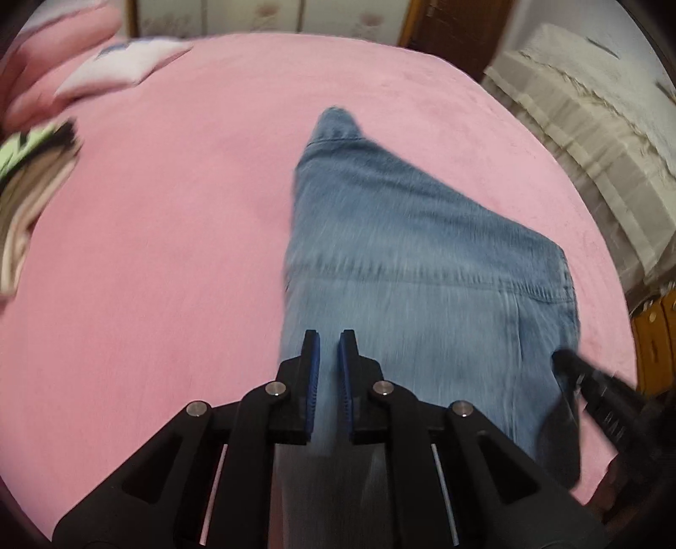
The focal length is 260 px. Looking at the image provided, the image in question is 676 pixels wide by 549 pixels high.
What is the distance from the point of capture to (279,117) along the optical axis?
0.849ft

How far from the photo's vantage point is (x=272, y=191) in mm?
203
